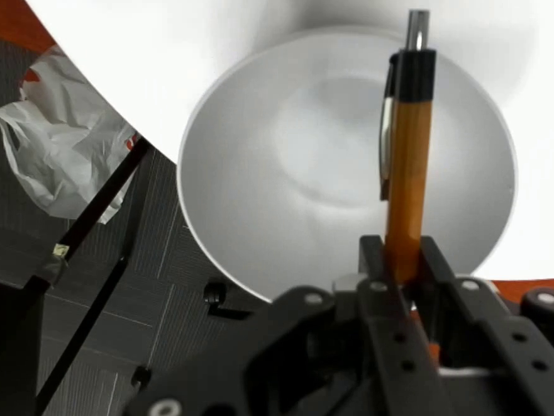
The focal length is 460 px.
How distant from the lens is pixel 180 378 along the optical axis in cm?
9.3

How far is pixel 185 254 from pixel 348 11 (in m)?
1.27

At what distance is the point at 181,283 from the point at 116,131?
0.65 meters

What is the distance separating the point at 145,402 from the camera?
8.7 centimetres

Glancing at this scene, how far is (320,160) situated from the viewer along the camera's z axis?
11.53 inches

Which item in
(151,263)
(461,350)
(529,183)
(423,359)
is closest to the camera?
(423,359)

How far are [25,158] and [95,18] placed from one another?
0.76 meters

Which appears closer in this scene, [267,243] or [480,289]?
[480,289]

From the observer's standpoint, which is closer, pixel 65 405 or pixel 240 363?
pixel 240 363

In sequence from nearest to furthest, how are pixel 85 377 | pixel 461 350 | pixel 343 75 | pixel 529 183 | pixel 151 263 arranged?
1. pixel 461 350
2. pixel 343 75
3. pixel 529 183
4. pixel 151 263
5. pixel 85 377

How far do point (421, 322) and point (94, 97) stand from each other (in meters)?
0.93

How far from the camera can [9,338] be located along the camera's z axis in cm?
68.4

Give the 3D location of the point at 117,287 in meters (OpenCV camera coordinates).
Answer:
(-0.528, 0.265, 1.583)

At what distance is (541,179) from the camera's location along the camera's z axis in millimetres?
281

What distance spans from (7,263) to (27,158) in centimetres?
82.3

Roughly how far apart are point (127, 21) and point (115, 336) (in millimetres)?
1684

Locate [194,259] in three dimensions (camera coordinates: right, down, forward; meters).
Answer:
(-0.254, 0.161, 1.455)

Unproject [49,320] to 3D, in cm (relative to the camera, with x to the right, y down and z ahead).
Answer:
(-82.0, 41.0, 173.9)

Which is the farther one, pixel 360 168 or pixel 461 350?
pixel 360 168

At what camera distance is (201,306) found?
5.187ft

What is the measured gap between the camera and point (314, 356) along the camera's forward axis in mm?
119

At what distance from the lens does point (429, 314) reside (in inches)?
5.41

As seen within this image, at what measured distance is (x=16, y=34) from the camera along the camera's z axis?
1.10 m
